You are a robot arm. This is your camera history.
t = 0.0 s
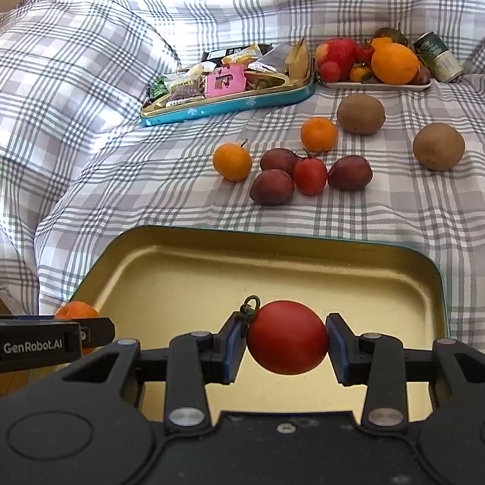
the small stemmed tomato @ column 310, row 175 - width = 3 cm
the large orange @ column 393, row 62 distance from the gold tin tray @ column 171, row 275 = 42 cm
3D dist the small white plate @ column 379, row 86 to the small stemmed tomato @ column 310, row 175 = 26 cm
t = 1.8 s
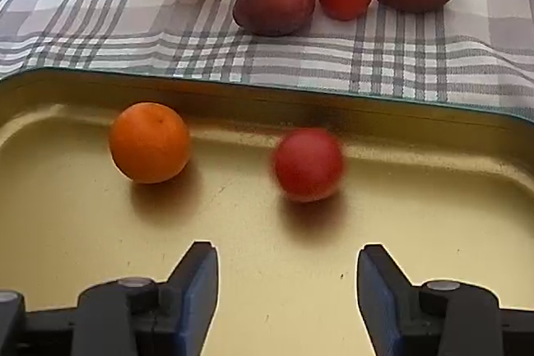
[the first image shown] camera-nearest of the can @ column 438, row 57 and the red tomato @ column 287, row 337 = the red tomato
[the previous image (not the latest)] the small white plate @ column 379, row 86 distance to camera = 48 cm
